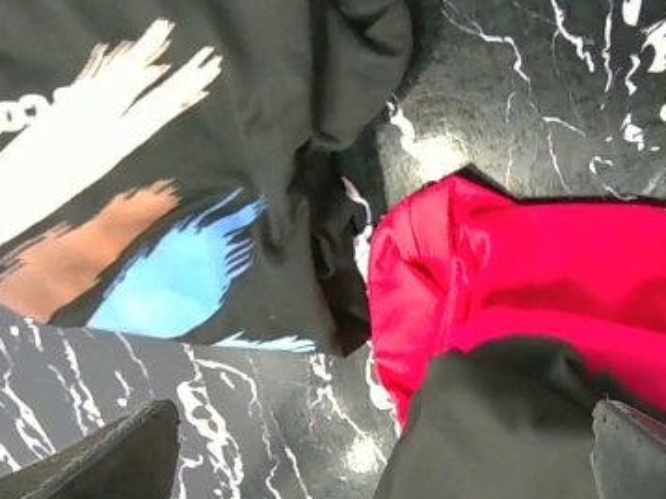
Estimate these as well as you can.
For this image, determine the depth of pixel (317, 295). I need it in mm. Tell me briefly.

In this image, the depth of pixel (317, 295) is roughly 312 mm.

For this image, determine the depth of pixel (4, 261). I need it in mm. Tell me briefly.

In this image, the depth of pixel (4, 261) is roughly 395 mm.

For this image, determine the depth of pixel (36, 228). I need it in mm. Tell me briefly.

In this image, the depth of pixel (36, 228) is roughly 376 mm.

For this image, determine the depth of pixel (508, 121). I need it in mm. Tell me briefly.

In this image, the depth of pixel (508, 121) is roughly 296 mm.

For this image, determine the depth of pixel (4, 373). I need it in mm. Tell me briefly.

In this image, the depth of pixel (4, 373) is roughly 514 mm.

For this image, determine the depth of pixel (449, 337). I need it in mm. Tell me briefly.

In this image, the depth of pixel (449, 337) is roughly 300 mm.

